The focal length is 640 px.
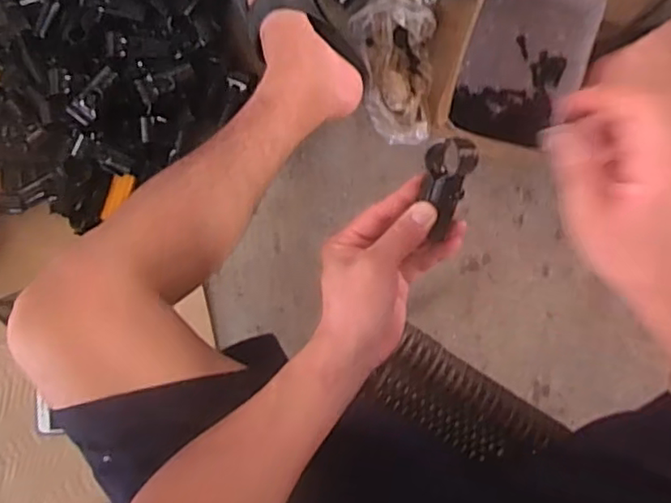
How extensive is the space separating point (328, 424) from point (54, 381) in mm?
231

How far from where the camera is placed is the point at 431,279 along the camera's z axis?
851 millimetres

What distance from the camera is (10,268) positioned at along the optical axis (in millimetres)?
901

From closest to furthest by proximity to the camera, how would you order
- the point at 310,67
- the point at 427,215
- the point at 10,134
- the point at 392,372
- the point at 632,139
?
the point at 632,139 → the point at 427,215 → the point at 392,372 → the point at 310,67 → the point at 10,134

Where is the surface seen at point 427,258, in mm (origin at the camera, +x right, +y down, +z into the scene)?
(76, 6, 547)

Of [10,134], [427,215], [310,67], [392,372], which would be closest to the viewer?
[427,215]

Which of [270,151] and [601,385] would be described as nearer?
[270,151]

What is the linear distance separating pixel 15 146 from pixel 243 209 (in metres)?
0.406

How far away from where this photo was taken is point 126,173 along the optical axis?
2.759ft

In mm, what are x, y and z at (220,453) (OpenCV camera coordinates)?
(-91, 158, 504)

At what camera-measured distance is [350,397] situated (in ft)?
1.721

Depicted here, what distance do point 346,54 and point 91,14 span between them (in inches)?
13.27

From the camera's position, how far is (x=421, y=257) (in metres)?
0.546

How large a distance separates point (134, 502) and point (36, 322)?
0.546 ft

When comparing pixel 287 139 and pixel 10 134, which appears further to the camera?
pixel 10 134

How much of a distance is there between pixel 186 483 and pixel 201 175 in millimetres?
295

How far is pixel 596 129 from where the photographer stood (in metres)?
0.409

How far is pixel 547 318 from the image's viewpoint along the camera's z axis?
854mm

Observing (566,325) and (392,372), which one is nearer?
(392,372)

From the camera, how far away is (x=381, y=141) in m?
0.851

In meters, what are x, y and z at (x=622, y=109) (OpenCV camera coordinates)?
(0.171, -0.086, 0.397)

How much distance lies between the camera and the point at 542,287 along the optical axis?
850 mm

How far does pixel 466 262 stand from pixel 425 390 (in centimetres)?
24.5
